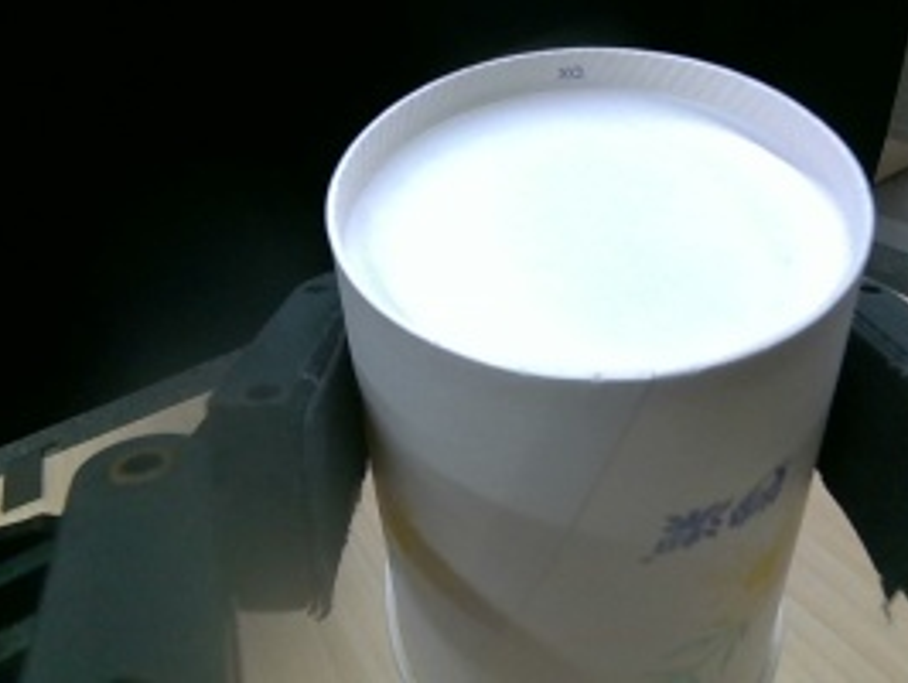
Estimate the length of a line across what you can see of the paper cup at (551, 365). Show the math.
Actual size ≈ 4.7 cm
Endpoints: (356, 365), (838, 365)
Apparent size = 838 - 356 = 482 px
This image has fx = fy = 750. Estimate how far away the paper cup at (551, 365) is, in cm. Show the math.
Distance = focal length * actual size / apparent size = 750 * 4.7 / 482 = 7.3 cm
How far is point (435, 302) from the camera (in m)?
0.072
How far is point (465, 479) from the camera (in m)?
0.071
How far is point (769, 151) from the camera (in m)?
0.086
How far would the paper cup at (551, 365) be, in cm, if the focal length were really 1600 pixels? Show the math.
Distance = focal length * actual size / apparent size = 1600 * 4.7 / 482 = 15.6 cm
